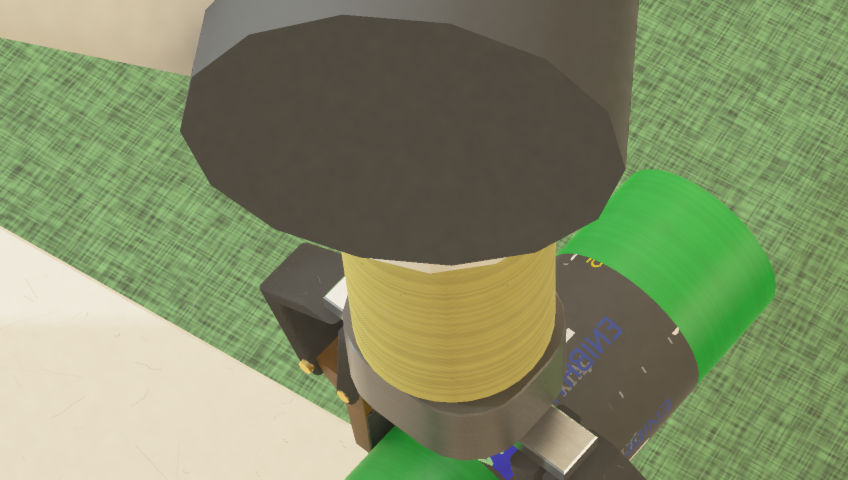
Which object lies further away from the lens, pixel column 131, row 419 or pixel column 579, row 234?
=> pixel column 131, row 419
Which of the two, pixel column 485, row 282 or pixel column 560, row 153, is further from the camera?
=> pixel column 485, row 282
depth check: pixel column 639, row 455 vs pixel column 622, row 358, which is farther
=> pixel column 639, row 455
